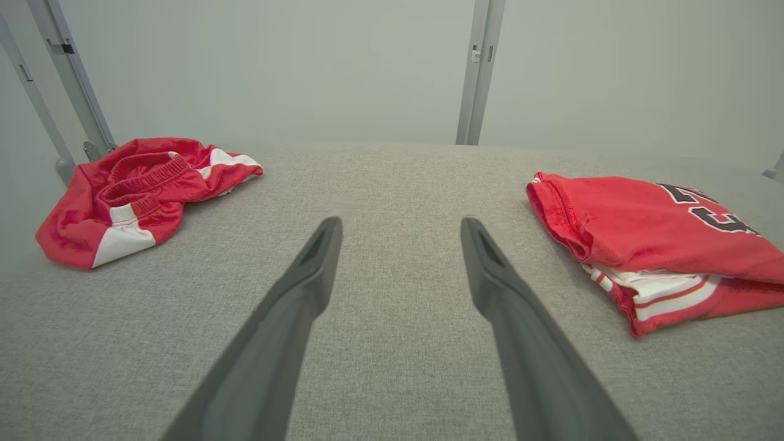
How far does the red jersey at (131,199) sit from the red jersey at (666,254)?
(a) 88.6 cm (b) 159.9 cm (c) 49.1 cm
c
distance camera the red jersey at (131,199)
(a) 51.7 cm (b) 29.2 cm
b
